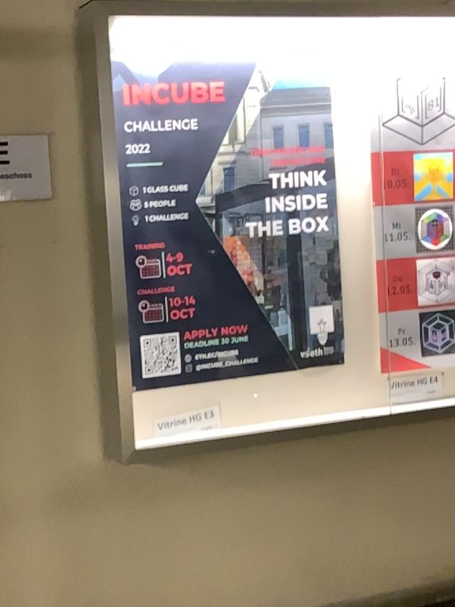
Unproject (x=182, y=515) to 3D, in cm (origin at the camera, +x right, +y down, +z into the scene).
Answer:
(-16, 74, 373)

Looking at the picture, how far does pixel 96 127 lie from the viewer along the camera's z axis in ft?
11.4

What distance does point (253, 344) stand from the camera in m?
3.76

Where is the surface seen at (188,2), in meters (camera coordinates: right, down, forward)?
(-0.13, -1.02, 3.64)

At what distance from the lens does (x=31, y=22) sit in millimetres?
3401

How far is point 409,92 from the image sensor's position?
3.99m

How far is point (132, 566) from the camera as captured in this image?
365cm

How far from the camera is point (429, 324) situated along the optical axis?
13.4 ft

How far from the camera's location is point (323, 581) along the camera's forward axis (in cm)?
399

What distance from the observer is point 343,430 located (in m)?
4.00

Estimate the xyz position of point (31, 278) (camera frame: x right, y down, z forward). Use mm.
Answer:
(-635, -80, 3452)

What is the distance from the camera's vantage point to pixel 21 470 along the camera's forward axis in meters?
3.46
